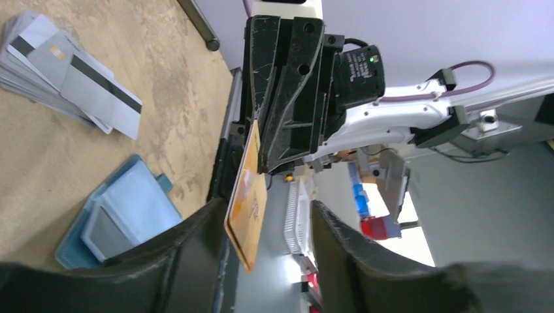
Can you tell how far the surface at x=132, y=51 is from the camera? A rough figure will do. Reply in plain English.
The camera depth at the surface at x=132, y=51 is 14 inches.

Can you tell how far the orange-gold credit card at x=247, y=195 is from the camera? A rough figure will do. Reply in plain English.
The camera depth at the orange-gold credit card at x=247, y=195 is 5 inches.

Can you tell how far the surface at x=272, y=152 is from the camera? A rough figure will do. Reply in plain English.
The camera depth at the surface at x=272, y=152 is 6 inches.

